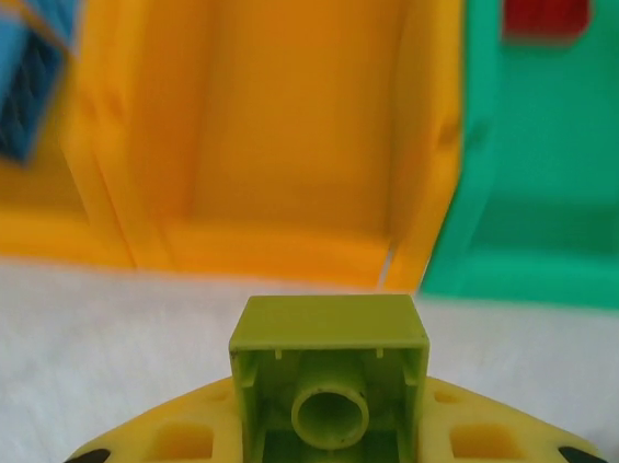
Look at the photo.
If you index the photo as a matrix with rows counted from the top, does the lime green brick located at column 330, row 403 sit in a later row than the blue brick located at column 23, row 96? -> Yes
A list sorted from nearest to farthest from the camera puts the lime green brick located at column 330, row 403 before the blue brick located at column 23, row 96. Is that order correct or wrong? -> Correct
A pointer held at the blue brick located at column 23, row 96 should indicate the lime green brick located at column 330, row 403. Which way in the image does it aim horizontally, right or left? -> Right
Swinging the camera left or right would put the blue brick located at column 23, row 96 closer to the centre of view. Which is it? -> Left
